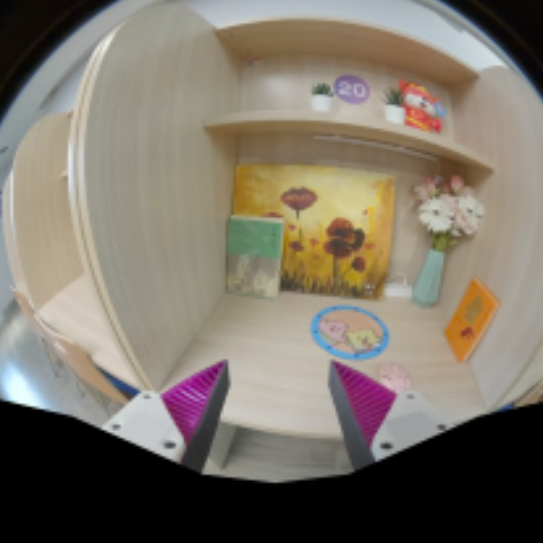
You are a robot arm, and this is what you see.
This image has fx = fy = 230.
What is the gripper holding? Nothing; its jaws are empty
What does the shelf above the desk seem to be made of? Pale wood or wood-look board
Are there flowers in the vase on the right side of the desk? Yes, pink and white ones
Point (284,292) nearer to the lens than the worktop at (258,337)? No
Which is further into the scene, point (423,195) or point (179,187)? Point (423,195)
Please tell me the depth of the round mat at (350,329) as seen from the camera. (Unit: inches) 22.6 in
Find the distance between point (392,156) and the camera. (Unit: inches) 23.0 in
